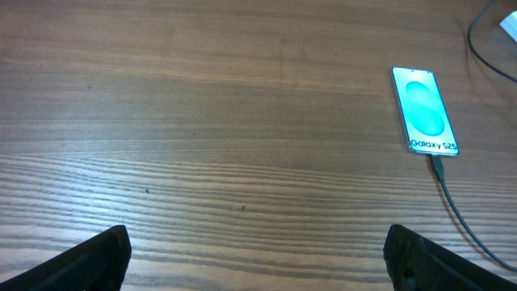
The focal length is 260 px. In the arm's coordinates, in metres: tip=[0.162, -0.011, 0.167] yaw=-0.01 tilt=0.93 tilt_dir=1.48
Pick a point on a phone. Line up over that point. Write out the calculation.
Phone: pixel (430, 134)
Where the gripper would land: (235, 263)
Error right in the image ≈ 0.257 m
Error up in the image ≈ 0.165 m
Image right, in the arm's axes = (cos(yaw), sin(yaw)) = (cos(-0.01), sin(-0.01)) = (1.000, -0.010)
Image up, in the arm's axes = (-sin(yaw), cos(yaw)) = (0.010, 1.000)
Move = error right × image right + error up × image up = 0.257 × (1.000, -0.010) + 0.165 × (0.010, 1.000) = (0.259, 0.162) m
Goal = tip + move = (0.162, -0.011) + (0.259, 0.162) = (0.421, 0.151) m
Length of the move = √(0.259² + 0.162²) = 0.305 m
Lined up to begin with (within 0.02 m)? 0.305 ≥ 0.02, so no
